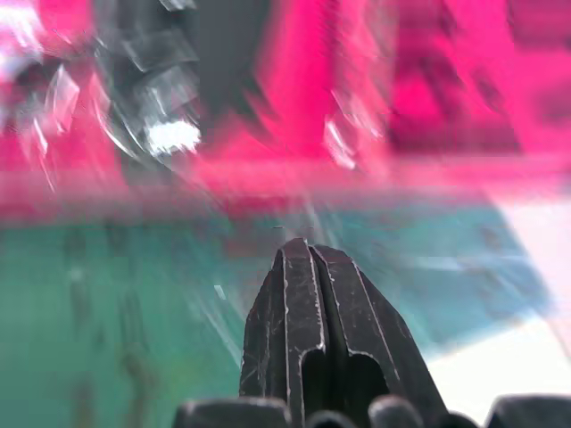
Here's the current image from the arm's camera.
how far away is the point at (260, 325) from the camera in this shot
In m, please. No need to be exact.
0.07 metres
What's the depth to the point at (379, 300)? In m, please. No need to be exact.
0.07 metres
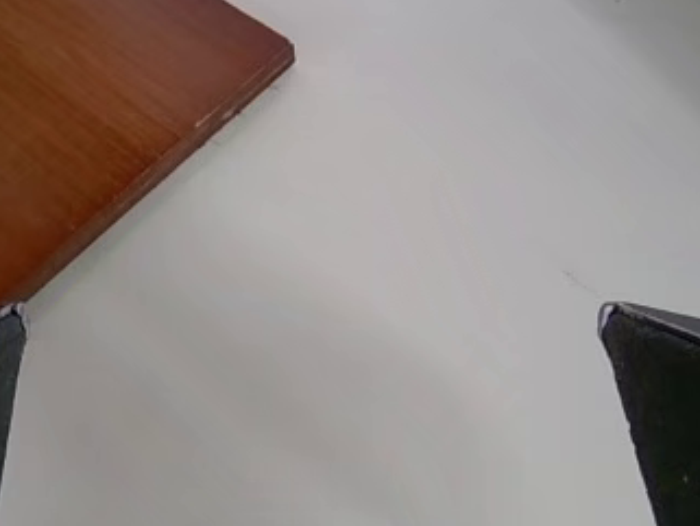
how far away is the point at (219, 16) from the camera in this shot
In m, please. No need to be exact.
0.28 metres
What's the depth to the point at (668, 372)? In m, please. No need to be exact.
0.09 metres
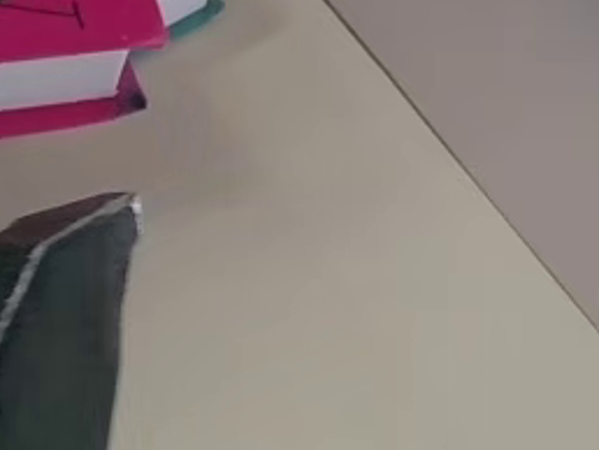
how far away is the point at (335, 253) from the camera in this shot
In m, please. No need to be exact.
0.27 metres
What's the depth to the point at (263, 63)? In m, please. No need to be exact.
0.29 metres
